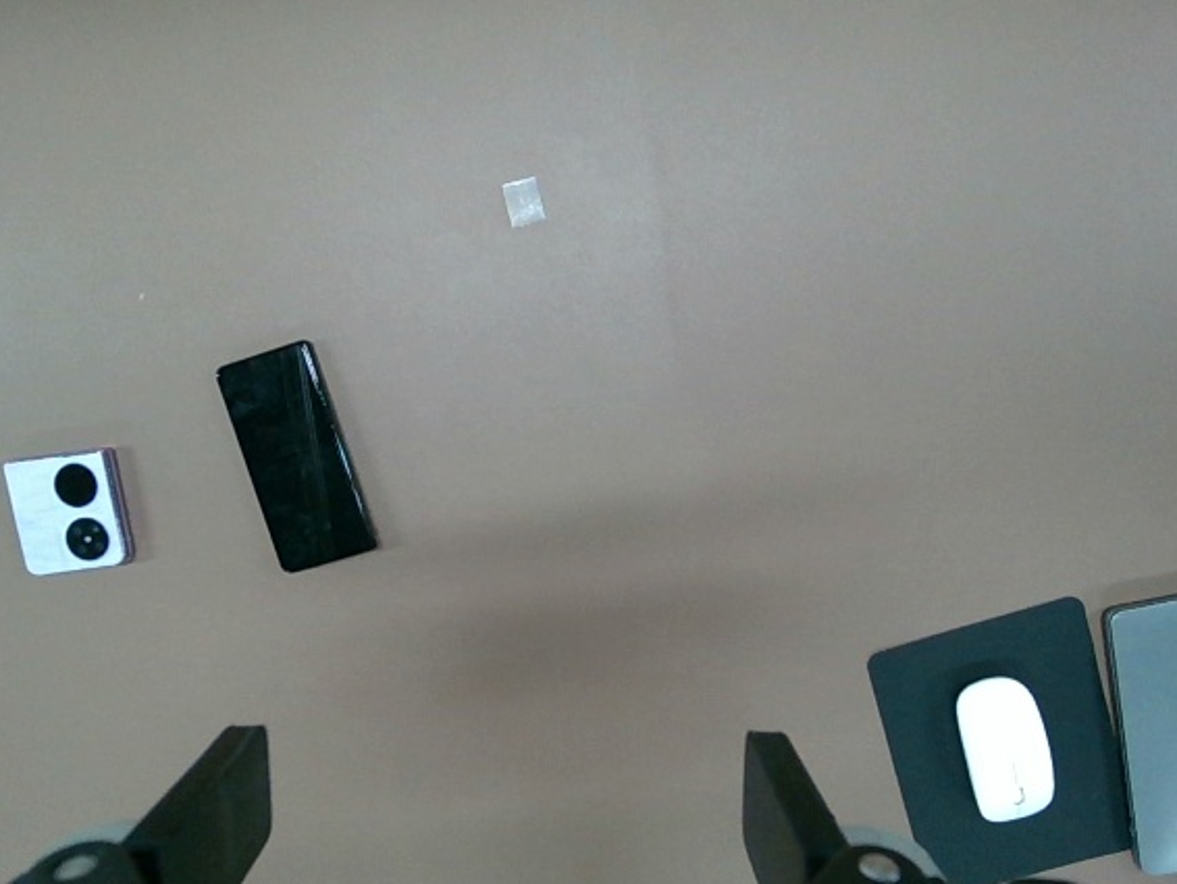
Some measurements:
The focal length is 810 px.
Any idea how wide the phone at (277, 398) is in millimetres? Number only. 72
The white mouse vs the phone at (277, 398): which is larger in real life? phone
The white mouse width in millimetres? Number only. 58
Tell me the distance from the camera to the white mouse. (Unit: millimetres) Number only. 576
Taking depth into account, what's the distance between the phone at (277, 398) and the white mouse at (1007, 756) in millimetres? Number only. 582
